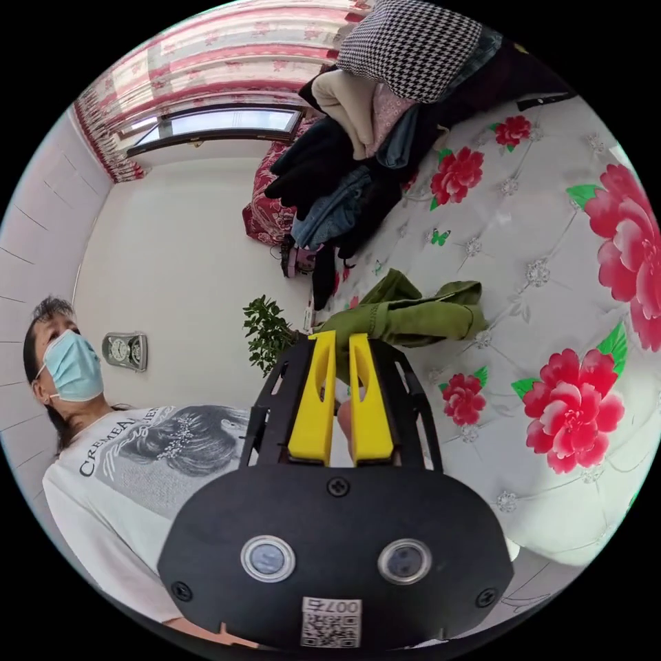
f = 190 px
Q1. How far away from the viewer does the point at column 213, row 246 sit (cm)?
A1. approximately 129.9 centimetres

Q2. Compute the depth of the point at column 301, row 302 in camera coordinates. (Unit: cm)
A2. approximately 155.4 centimetres

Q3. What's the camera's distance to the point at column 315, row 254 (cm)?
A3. approximately 118.9 centimetres

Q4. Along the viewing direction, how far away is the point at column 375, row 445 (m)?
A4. approximately 0.061 metres

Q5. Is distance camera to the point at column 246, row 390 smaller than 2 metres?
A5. yes

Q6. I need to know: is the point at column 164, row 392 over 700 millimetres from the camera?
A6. yes

